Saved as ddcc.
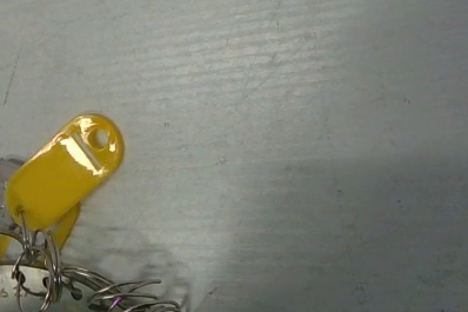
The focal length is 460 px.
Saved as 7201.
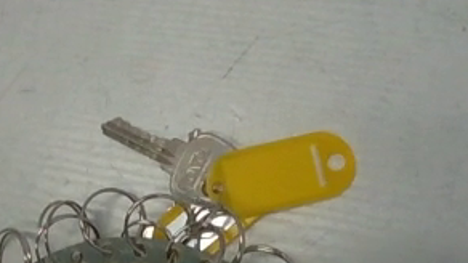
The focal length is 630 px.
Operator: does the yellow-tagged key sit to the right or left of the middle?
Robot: right
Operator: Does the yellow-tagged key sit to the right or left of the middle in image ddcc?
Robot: left
